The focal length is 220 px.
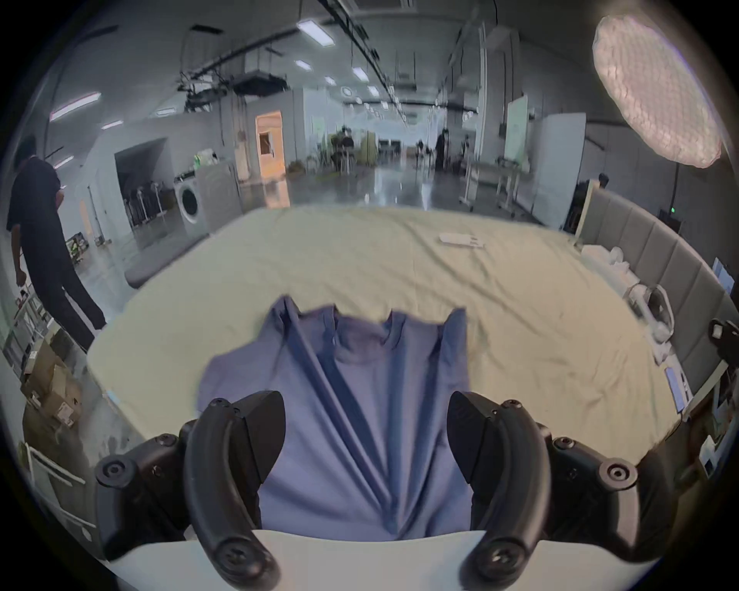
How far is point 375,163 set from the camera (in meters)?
5.671

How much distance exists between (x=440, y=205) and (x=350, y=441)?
3192mm

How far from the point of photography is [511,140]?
2.861m

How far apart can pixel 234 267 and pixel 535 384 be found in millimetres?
763

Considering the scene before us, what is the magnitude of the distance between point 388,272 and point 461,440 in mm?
453

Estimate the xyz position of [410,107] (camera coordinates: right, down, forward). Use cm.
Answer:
(114.6, -530.8, 454.1)

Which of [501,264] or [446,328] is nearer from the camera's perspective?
[446,328]

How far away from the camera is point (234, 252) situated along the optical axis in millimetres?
643

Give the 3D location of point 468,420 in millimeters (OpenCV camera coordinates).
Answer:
(45, 56, 82)

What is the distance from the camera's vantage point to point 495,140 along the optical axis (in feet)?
12.935

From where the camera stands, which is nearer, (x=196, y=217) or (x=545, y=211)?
(x=196, y=217)

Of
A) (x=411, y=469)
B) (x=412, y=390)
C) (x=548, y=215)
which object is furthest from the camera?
(x=548, y=215)

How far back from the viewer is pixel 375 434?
0.757ft

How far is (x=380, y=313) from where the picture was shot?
40.9 centimetres

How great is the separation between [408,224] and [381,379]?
639 mm

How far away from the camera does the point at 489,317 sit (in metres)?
0.397

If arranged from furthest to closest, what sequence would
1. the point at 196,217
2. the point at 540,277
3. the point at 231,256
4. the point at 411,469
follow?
the point at 196,217 > the point at 231,256 > the point at 540,277 > the point at 411,469

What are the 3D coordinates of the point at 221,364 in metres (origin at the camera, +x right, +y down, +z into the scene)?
(-0.228, 0.105, 0.276)

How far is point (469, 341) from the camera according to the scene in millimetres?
349

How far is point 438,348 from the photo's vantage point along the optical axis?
33.4 centimetres

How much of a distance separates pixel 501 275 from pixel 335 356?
479 millimetres

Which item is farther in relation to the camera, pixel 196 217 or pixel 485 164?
pixel 485 164

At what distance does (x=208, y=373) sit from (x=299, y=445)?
0.179 meters
